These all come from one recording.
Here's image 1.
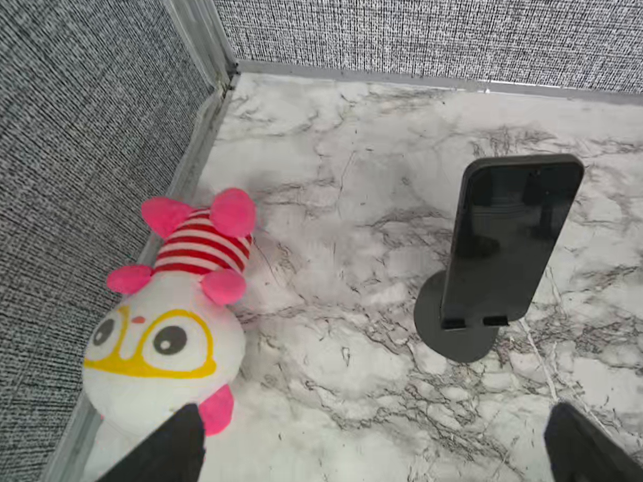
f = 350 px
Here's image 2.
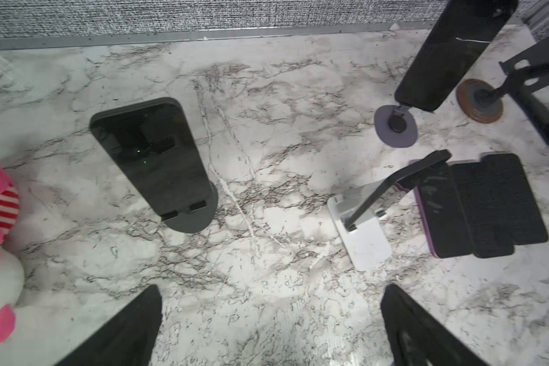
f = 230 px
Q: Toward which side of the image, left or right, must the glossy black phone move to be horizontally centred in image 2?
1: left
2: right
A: 2: right
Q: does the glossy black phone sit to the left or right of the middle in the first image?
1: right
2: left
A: 1: right
